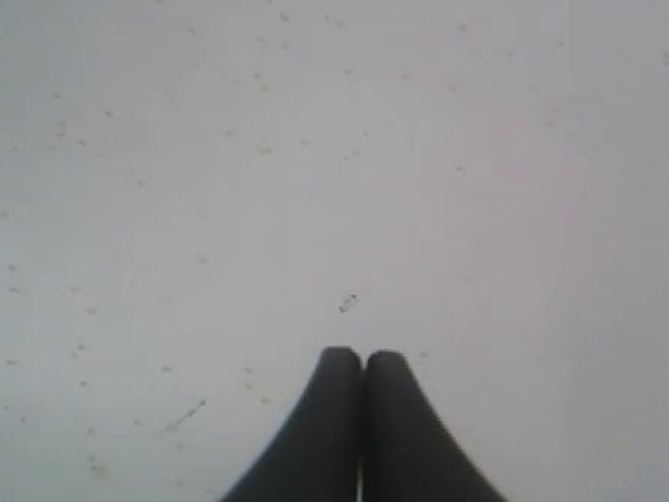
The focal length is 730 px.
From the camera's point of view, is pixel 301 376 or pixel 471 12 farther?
pixel 471 12

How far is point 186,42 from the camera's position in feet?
0.897

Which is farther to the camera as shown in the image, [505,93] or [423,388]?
[505,93]

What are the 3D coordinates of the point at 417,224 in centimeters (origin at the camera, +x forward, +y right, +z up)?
(26.2, 3.0, 1.0)

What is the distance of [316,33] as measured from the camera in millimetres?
275

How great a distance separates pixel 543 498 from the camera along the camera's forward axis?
243 millimetres

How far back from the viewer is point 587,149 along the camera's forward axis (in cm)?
26.9

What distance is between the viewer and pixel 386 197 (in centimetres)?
26.3

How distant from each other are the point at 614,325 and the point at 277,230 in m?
0.123

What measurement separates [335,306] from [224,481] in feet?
0.223

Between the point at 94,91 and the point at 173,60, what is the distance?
0.099ft

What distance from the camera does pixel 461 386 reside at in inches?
9.86

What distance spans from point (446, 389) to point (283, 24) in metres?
0.146

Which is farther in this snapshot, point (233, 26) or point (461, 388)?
point (233, 26)

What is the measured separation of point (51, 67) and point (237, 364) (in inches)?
4.97

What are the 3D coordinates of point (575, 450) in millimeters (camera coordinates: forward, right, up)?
(247, 82, -68)

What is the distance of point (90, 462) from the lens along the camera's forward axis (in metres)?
0.243

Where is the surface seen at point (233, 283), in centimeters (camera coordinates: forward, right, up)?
(25.6, -3.5, -1.1)

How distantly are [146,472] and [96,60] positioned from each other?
14.6cm

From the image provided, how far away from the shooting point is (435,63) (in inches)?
10.79

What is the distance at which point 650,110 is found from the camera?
0.892 ft
